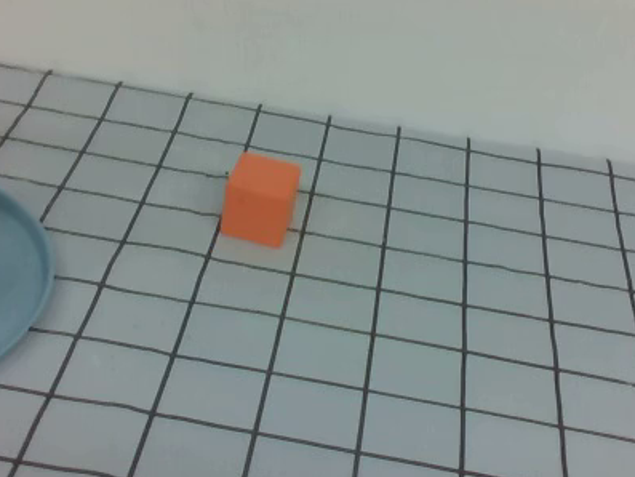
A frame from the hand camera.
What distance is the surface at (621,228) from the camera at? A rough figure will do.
613 mm.
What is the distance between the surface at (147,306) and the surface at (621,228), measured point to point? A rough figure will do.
305 mm.
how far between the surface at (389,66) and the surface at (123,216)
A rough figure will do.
211 mm.
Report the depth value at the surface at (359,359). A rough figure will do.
487 mm.
